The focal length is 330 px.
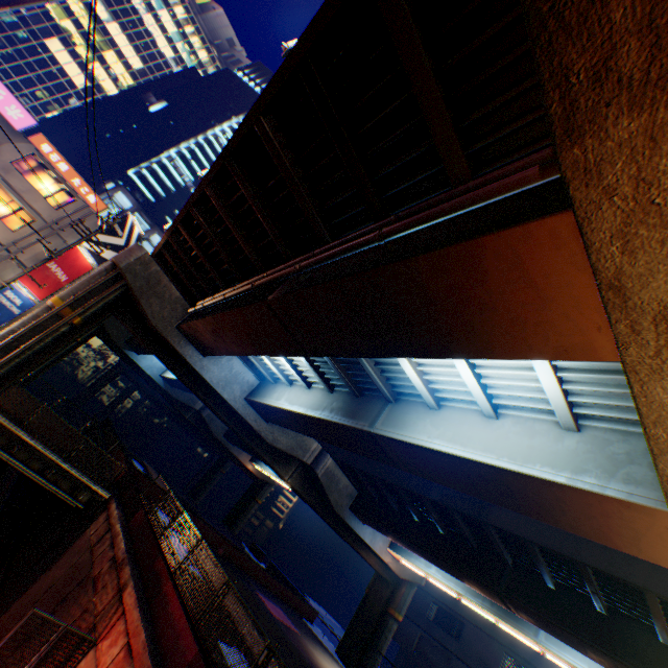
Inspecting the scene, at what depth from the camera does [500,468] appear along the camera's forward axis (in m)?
7.52

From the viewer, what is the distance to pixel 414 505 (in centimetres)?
1928

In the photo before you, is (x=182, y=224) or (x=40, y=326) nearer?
(x=182, y=224)

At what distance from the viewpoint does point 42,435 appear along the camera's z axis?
52.2ft

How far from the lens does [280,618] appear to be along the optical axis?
71.5 ft

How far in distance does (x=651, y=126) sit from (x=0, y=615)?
2452 centimetres

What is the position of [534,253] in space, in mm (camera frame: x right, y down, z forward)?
(2305, -928, 3832)

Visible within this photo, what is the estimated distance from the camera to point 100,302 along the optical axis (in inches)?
619

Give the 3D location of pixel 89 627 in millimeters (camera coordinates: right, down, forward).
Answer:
(-7637, 9168, 10422)

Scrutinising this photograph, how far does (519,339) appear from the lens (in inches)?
189

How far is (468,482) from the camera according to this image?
29.7 ft

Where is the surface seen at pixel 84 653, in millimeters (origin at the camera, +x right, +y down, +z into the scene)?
(-7116, 9107, 9508)

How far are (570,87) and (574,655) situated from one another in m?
23.9

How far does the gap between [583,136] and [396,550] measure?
28497mm

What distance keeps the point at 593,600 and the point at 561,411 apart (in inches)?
445

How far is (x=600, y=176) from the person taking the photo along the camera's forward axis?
92.5 inches

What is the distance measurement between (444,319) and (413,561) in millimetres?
24459

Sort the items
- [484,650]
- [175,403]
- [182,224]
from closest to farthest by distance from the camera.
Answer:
[182,224], [484,650], [175,403]

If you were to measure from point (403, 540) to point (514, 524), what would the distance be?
833cm

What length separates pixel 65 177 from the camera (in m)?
24.2

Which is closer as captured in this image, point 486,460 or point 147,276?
point 486,460

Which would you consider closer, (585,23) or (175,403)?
(585,23)

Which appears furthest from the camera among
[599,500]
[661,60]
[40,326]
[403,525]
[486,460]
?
[403,525]
